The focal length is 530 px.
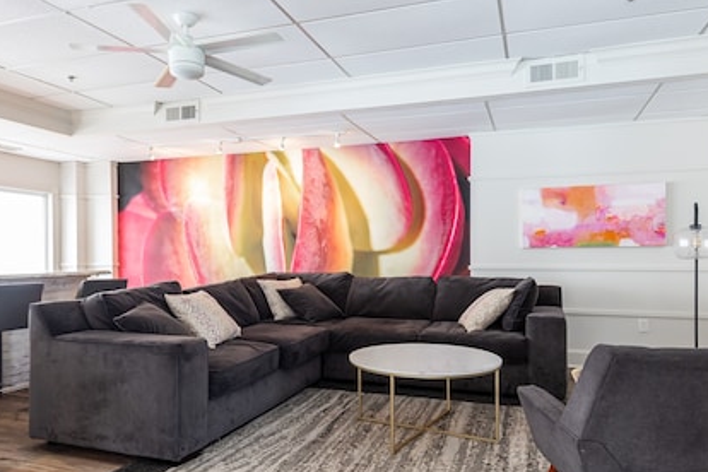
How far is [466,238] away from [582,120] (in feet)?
5.00

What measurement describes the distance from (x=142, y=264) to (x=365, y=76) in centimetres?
404

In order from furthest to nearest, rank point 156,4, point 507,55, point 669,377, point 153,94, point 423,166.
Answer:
point 423,166 → point 153,94 → point 507,55 → point 156,4 → point 669,377

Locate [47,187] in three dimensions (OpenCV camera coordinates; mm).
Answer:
(-3995, -626, 6803)

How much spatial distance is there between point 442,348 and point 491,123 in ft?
7.69

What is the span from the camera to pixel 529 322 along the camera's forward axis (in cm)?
402

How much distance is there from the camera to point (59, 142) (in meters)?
5.57

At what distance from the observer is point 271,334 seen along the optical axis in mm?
4088

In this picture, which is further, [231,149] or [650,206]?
[231,149]

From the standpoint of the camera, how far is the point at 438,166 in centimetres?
552

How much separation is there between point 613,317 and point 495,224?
4.58ft

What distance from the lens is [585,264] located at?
505 cm

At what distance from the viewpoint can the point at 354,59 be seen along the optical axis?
12.8 ft

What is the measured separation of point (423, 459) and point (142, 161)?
5.37m

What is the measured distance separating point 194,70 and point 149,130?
221 centimetres

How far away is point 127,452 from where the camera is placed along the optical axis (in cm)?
282

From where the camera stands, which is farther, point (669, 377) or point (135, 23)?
point (135, 23)

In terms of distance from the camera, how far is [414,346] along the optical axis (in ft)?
12.4

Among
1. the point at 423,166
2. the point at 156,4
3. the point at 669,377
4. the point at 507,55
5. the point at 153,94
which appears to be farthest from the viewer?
the point at 423,166

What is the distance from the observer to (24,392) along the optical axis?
4267mm

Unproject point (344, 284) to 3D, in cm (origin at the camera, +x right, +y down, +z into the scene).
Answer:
(-10, 51, 538)

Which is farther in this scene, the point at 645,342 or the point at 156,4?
the point at 645,342

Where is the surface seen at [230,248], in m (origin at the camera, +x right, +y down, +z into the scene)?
(-1.48, 0.16, 6.26)
